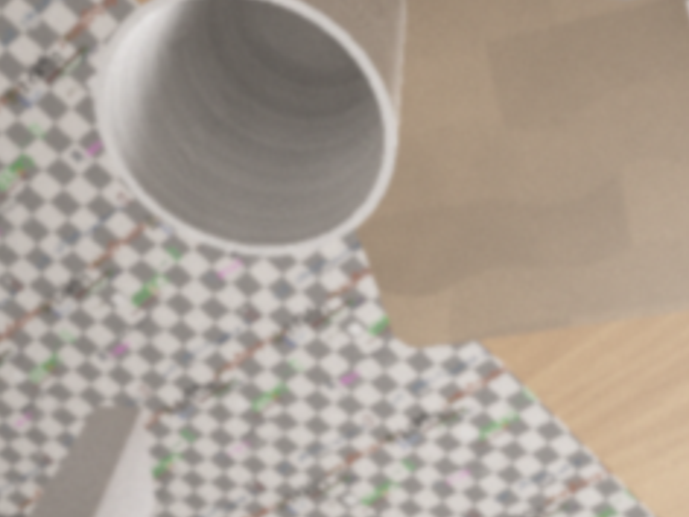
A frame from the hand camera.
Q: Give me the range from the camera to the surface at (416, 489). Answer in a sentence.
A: The estimated depth of the surface at (416, 489) from the camera is 168.9 cm.
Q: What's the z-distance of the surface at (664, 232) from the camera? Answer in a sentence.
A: In camera coordinates, the surface at (664, 232) has a depth of 44.3 cm.
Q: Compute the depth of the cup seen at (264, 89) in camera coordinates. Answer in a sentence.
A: In this image, the depth of the cup seen at (264, 89) is roughly 41.2 cm.
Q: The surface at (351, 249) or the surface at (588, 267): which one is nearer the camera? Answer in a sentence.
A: Comparing the surface at (351, 249) with the surface at (588, 267), the nearer to the camera is the surface at (588, 267).
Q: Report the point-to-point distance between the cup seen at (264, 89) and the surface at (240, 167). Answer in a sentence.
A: The distance separating the cup seen at (264, 89) and the surface at (240, 167) is roughly 4.4 cm.
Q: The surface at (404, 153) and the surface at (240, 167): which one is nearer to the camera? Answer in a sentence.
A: Of the surface at (404, 153) and the surface at (240, 167), nearest the camera position is the surface at (240, 167).
